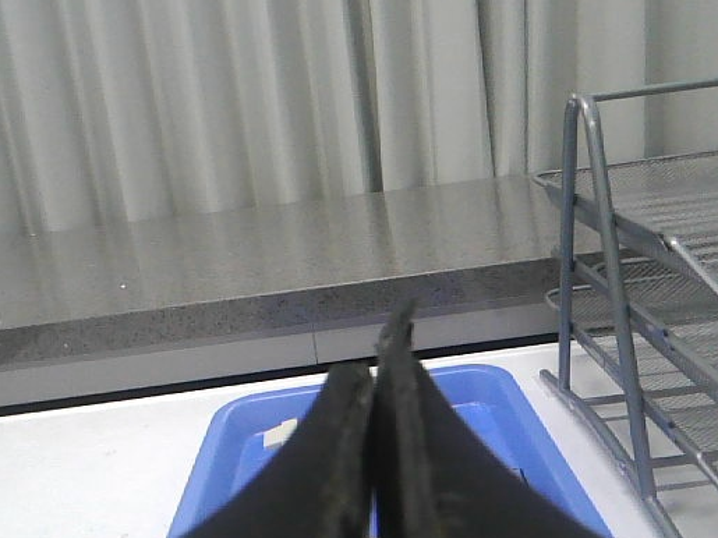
<question>What is the depth value of point column 464, row 170?</question>
<answer>It's roughly 121.2 centimeters from the lens.</answer>
<question>Find the depth of point column 304, row 92.</question>
<answer>That's 118.7 centimeters.</answer>
<question>Of point column 120, row 78 and point column 478, row 495, is the latter farther from the camera? Reply YES or NO.</question>
<answer>NO.</answer>
<question>From where this photo was taken, how far away is point column 282, row 416?</question>
<answer>The camera is 61.5 centimeters from point column 282, row 416.</answer>
<question>Can you tell how far point column 453, row 167 is from the camera?</question>
<answer>120.7 centimeters from the camera.</answer>
<question>depth of point column 526, row 443</question>
<answer>50.3 centimeters from the camera.</answer>
<question>In the actual world, point column 464, row 170 is how far from point column 478, row 495?</question>
<answer>approx 116.8 centimeters</answer>
<question>In three-dimensional space, how far apart are point column 453, row 167 and point column 282, row 416?</question>
<answer>Approximately 71.0 centimeters.</answer>
